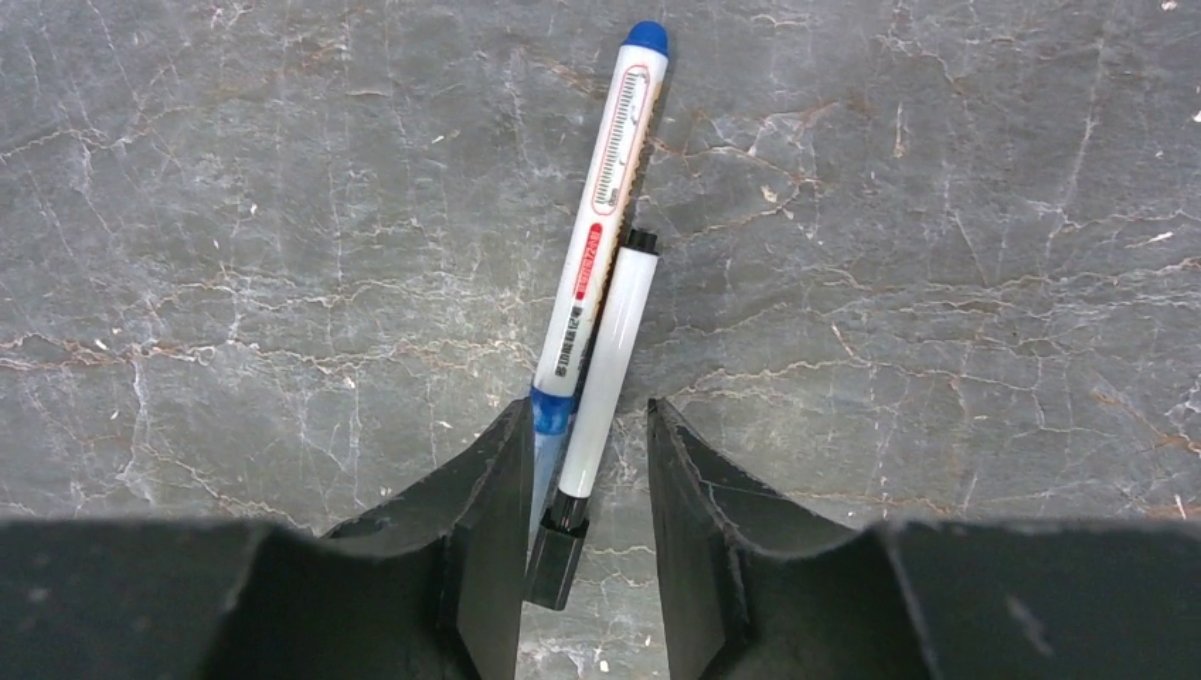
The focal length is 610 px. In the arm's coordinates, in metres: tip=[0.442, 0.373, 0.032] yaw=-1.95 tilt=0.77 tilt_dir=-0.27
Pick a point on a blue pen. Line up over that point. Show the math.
Blue pen: pixel (601, 186)
Spot straight below the gripper: (594, 402)
Error right in the picture ≈ 0.001 m
Error up in the picture ≈ 0.054 m
Picture right, in the arm's axes = (cos(yaw), sin(yaw)) = (cos(-1.95), sin(-1.95)) = (-0.370, -0.929)
Picture up, in the arm's axes = (-sin(yaw), cos(yaw)) = (0.929, -0.370)
Move = error right * picture right + error up * picture up = 0.001 * (-0.370, -0.929) + 0.054 * (0.929, -0.370) = (0.050, -0.021) m
Goal = tip + move = (0.442, 0.373) + (0.050, -0.021) = (0.492, 0.352) m
Length of the move = sqrt(0.050^2 + (-0.021)^2) = 0.054 m
Lined up before moving (within 0.02 m)? 0.054 >= 0.02, so no
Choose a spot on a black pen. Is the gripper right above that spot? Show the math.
Black pen: pixel (612, 342)
Spot straight below the gripper: (594, 402)
Error right in the picture ≈ 0.004 m
Error up in the picture ≈ 0.016 m
Picture right, in the arm's axes = (cos(yaw), sin(yaw)) = (cos(-1.95), sin(-1.95)) = (-0.370, -0.929)
Picture up, in the arm's axes = (-sin(yaw), cos(yaw)) = (0.929, -0.370)
Move = error right * picture right + error up * picture up = 0.004 * (-0.370, -0.929) + 0.016 * (0.929, -0.370) = (0.013, -0.010) m
Goal = tip + move = (0.442, 0.373) + (0.013, -0.010) = (0.455, 0.363) m
Length of the move = sqrt(0.013^2 + (-0.010)^2) = 0.016 m
Lined up (within 0.02 m)? 0.016 < 0.02, so yes
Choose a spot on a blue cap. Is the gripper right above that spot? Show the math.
Blue cap: pixel (547, 427)
Spot straight below the gripper: (594, 402)
Error right in the picture ≈ -0.013 m
Error up in the picture ≈ -0.007 m
Picture right, in the arm's axes = (cos(yaw), sin(yaw)) = (cos(-1.95), sin(-1.95)) = (-0.370, -0.929)
Picture up, in the arm's axes = (-sin(yaw), cos(yaw)) = (0.929, -0.370)
Move = error right * picture right + error up * picture up = -0.013 * (-0.370, -0.929) + (-0.007) * (0.929, -0.370) = (-0.002, 0.015) m
Goal = tip + move = (0.442, 0.373) + (-0.002, 0.015) = (0.440, 0.388) m
Length of the move = sqrt((-0.002)^2 + 0.015^2) = 0.015 m
Lined up (within 0.02 m)? 0.015 < 0.02, so yes
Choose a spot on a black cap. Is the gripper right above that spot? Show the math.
Black cap: pixel (557, 560)
Spot straight below the gripper: (594, 402)
Error right in the picture ≈ -0.011 m
Error up in the picture ≈ -0.044 m
Picture right, in the arm's axes = (cos(yaw), sin(yaw)) = (cos(-1.95), sin(-1.95)) = (-0.370, -0.929)
Picture up, in the arm's axes = (-sin(yaw), cos(yaw)) = (0.929, -0.370)
Move = error right * picture right + error up * picture up = -0.011 * (-0.370, -0.929) + (-0.044) * (0.929, -0.370) = (-0.037, 0.026) m
Goal = tip + move = (0.442, 0.373) + (-0.037, 0.026) = (0.405, 0.399) m
Length of the move = sqrt((-0.037)^2 + 0.026^2) = 0.045 m
Lined up (within 0.02 m)? 0.045 >= 0.02, so no
